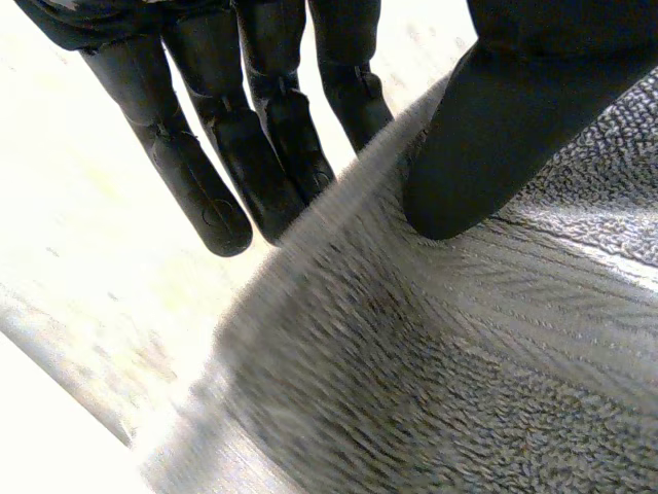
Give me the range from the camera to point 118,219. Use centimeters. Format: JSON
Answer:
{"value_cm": 52.8}
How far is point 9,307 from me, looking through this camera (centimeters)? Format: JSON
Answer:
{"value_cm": 50.1}
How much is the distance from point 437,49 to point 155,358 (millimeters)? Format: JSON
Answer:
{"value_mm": 616}
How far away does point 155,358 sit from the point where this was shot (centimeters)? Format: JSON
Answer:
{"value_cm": 53.5}
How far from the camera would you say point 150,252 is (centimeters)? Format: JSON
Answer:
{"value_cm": 53.5}
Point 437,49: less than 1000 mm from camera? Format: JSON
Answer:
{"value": true}
